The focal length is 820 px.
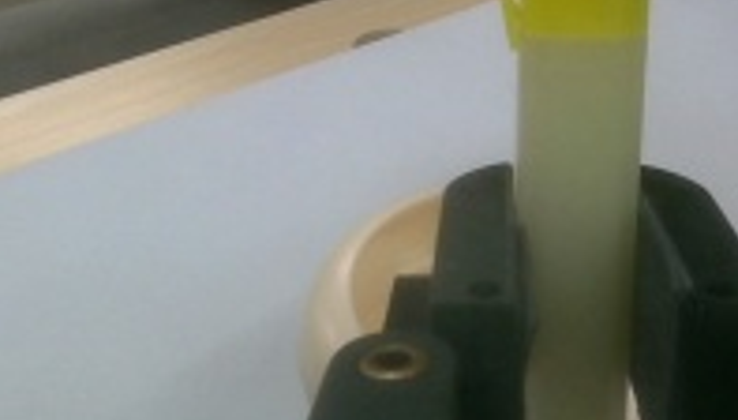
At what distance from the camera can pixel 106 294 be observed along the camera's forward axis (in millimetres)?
337

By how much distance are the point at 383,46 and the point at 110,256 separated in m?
0.217

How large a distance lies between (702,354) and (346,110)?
375 millimetres

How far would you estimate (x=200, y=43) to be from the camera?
0.543 meters

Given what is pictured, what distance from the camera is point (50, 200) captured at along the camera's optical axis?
383 mm

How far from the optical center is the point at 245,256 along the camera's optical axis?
1.156 feet

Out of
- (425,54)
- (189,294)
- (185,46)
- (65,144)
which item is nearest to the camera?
(189,294)

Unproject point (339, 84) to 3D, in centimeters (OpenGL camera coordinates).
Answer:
(-1.5, 7.1, -46.2)

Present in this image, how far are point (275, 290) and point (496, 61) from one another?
219 mm

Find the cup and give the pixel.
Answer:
(380, 271)

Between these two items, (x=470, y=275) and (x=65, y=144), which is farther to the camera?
(x=65, y=144)

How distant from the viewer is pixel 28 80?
5.722 feet

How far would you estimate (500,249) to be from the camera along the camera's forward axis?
85mm

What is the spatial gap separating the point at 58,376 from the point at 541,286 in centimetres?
25.3

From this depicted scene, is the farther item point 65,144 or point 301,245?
point 65,144

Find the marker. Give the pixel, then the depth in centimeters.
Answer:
[578, 200], 8.9 centimeters

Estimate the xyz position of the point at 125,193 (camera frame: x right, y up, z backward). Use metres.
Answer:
(-0.108, 0.008, -0.388)

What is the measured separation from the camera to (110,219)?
372mm

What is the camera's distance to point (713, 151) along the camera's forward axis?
0.408 metres
